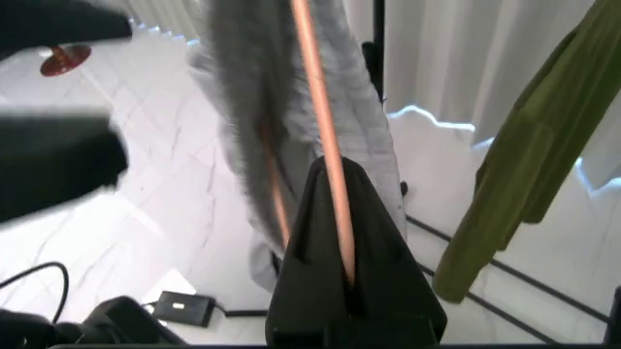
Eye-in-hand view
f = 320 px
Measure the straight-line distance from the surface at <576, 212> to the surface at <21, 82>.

Approximately 3.65 m.

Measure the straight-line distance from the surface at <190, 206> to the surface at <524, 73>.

Approximately 1.40 m.

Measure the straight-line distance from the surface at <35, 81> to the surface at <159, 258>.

Approximately 2.23 m.

